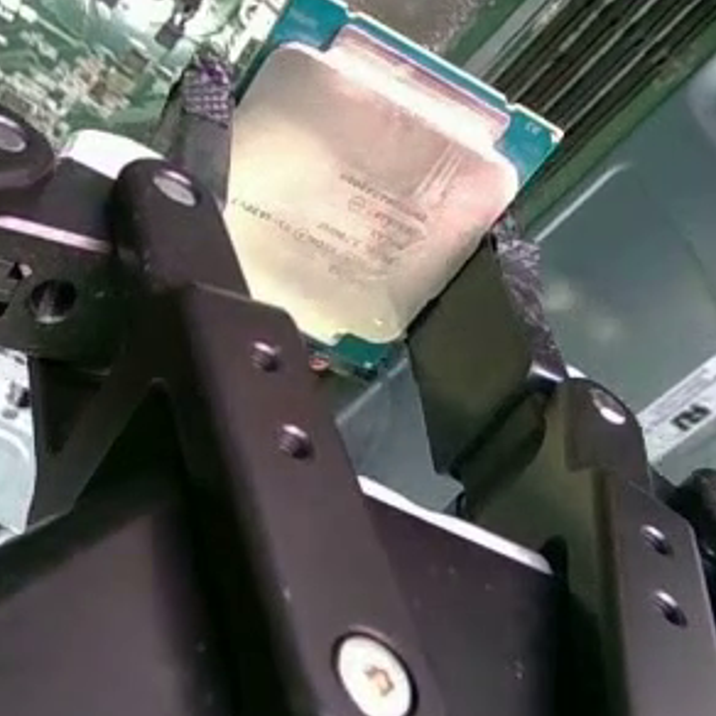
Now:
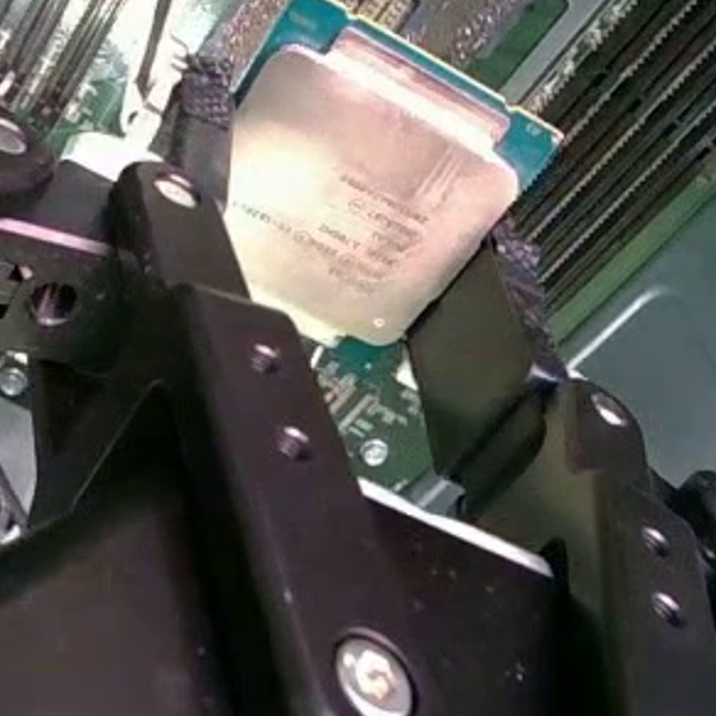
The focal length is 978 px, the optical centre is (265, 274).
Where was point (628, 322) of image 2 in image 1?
[600, 189]
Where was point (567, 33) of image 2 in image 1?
out of view
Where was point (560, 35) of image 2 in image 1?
out of view
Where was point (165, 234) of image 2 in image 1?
on the gripper
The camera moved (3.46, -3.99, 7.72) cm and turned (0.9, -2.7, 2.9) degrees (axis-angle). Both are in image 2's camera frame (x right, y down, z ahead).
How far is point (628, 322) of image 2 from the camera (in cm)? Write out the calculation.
Match in image 1: (600, 189)
Lens distortion: small
With the camera's turn undone = (600, 189) rotated by (-0.9, 2.7, -2.9) degrees = (647, 185)
Parallax in y = 185 - 322 = -137 px
Pixels from centre = 185 - 274 = -89 px
Depth = (focal length * move down - pixels from centre * move ahead) / parallax = (978 * (-3.99) - (-89) * 7.72) / (-137) = (-3902.22 - (-687.08)) / (-137) = -3215.14 / (-137) = 23.5 cm
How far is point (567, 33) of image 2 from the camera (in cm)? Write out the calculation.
Match in image 1: out of view, so can't triangulate
Estimated depth ≈ 20.1 cm
